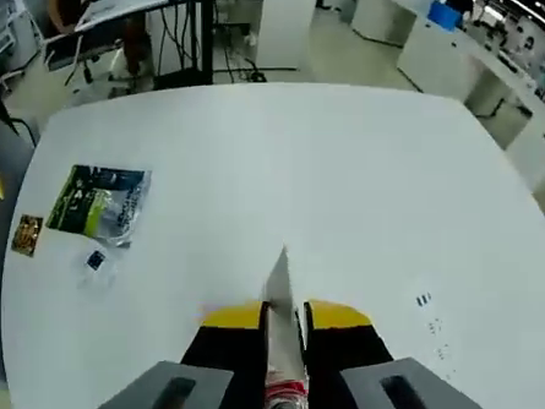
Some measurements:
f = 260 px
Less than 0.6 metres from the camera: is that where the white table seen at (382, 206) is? Yes
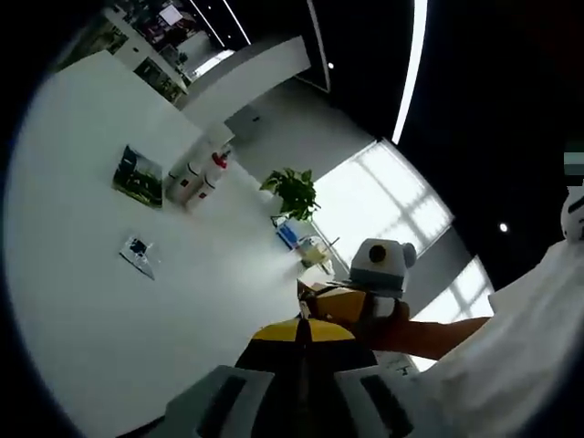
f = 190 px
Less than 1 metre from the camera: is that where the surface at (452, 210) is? No
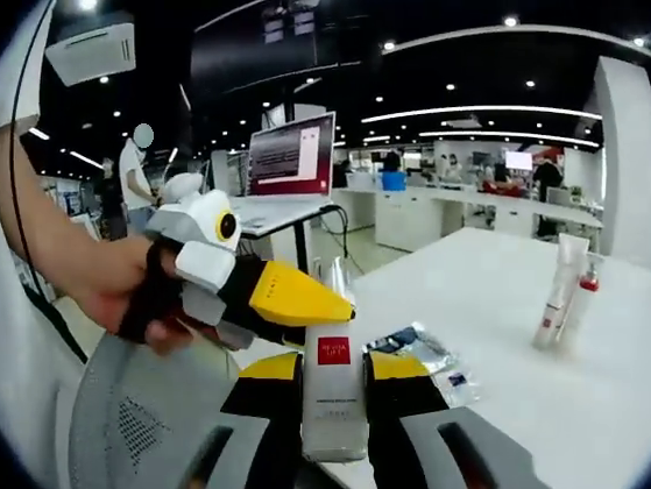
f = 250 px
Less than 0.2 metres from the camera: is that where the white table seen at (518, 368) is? No
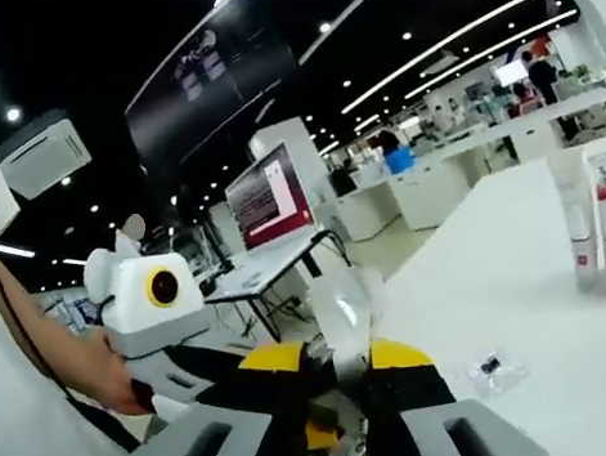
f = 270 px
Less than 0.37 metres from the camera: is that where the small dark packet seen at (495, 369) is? Yes
